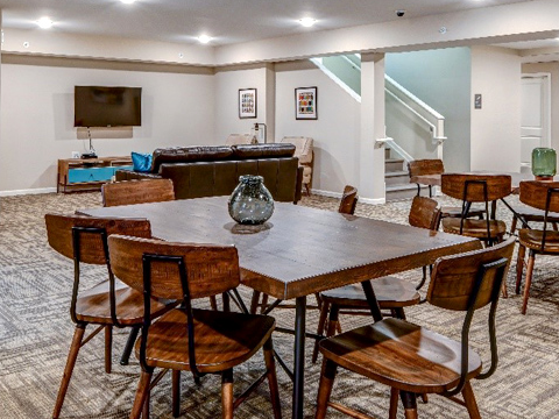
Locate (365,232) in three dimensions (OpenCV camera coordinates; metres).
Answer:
(0.33, 0.09, 2.58)

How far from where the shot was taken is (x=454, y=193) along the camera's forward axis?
4187mm

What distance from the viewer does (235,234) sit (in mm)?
2538

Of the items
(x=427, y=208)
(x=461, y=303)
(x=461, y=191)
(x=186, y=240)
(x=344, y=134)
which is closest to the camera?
(x=461, y=303)

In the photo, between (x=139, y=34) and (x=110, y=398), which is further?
(x=139, y=34)

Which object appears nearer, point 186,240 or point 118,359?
point 186,240

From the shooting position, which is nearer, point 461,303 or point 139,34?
point 461,303

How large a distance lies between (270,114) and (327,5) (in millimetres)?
3790

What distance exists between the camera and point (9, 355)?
3.22 metres

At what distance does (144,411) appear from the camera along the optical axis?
244cm

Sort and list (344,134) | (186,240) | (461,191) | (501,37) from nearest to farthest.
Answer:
(186,240) → (461,191) → (501,37) → (344,134)

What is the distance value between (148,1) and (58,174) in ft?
13.5

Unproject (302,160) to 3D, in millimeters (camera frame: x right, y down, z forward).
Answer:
(333, -725, 9793)

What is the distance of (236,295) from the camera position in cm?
291

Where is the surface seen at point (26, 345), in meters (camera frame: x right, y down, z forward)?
(-1.27, 0.68, 3.37)

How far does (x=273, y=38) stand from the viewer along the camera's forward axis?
383 inches

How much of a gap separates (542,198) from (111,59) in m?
8.04

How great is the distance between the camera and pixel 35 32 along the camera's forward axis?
920 cm

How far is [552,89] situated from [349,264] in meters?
11.2

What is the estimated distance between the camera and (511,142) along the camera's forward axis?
1061 cm

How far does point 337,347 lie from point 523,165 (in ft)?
36.3

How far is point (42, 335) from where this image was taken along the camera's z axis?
3.52 metres

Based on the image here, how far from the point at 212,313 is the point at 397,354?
0.70m
